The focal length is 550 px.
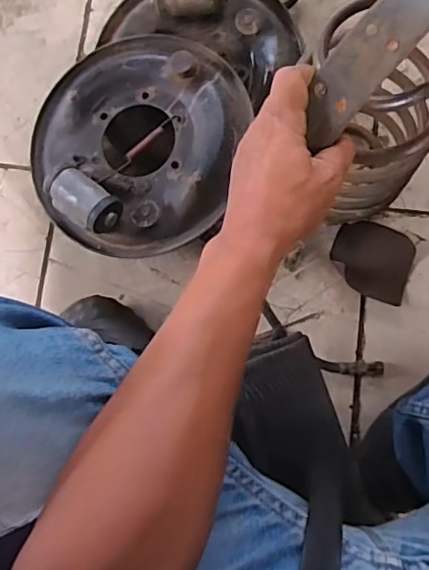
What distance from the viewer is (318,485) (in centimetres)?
42.1

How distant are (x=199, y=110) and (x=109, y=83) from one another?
0.376 feet

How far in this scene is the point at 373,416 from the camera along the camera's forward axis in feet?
2.26

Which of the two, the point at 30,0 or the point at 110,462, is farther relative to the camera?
the point at 30,0

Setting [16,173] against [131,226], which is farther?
[16,173]

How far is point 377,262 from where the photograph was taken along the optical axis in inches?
27.05

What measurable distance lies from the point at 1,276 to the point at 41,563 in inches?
20.26

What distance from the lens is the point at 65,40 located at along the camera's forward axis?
28.34 inches

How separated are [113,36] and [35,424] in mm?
546

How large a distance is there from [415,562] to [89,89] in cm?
56.4

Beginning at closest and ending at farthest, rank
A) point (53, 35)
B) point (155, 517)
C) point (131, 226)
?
point (155, 517)
point (131, 226)
point (53, 35)

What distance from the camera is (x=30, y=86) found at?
0.72 meters

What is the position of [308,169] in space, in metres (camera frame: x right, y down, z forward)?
(0.061, -0.077, 0.346)

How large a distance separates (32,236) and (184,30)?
0.33 metres

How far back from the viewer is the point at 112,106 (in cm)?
65.0

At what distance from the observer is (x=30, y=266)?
726mm

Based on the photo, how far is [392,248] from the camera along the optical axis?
684 millimetres

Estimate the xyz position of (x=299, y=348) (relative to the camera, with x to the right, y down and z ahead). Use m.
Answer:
(0.082, 0.055, 0.539)

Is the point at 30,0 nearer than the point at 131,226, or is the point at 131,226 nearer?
the point at 131,226

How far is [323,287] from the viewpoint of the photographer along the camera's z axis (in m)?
0.69

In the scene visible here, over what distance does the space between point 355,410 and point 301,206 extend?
0.41 metres

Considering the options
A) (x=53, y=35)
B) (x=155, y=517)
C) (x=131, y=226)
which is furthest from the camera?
(x=53, y=35)

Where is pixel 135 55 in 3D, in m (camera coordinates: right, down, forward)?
(-0.097, -0.288, 0.647)
